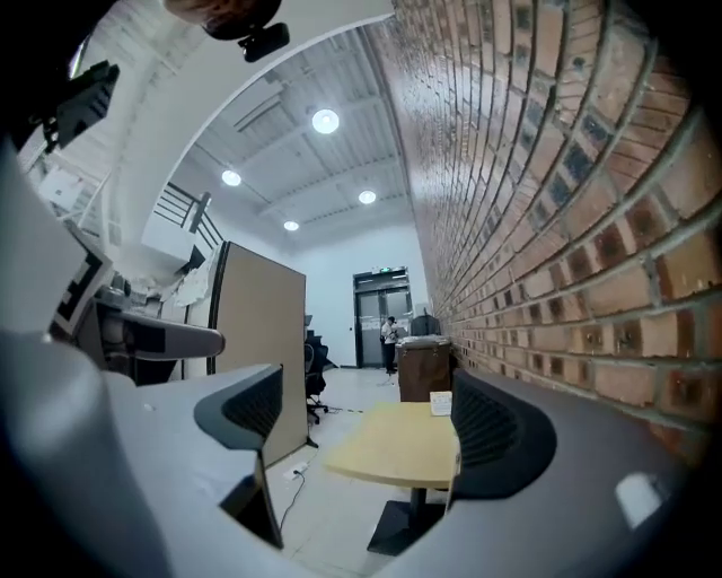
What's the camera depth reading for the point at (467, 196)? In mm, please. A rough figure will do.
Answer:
It's roughly 596 millimeters from the lens.
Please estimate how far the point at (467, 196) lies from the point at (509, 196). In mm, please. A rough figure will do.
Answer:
Around 323 millimeters, point to point.
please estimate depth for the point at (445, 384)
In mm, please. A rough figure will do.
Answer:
It's 1050 millimeters away.
